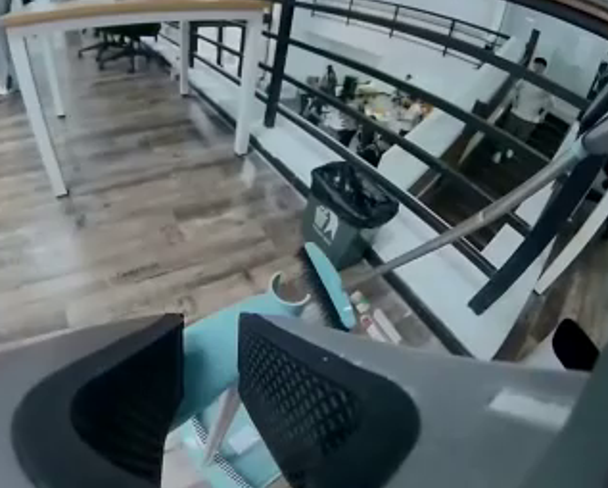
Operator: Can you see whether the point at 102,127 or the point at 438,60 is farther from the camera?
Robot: point at 438,60
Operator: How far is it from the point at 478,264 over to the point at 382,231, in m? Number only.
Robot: 0.4
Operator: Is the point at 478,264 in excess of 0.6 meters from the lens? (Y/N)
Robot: Y
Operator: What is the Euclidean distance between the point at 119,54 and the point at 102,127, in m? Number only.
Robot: 1.5
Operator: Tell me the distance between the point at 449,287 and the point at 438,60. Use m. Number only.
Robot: 6.1
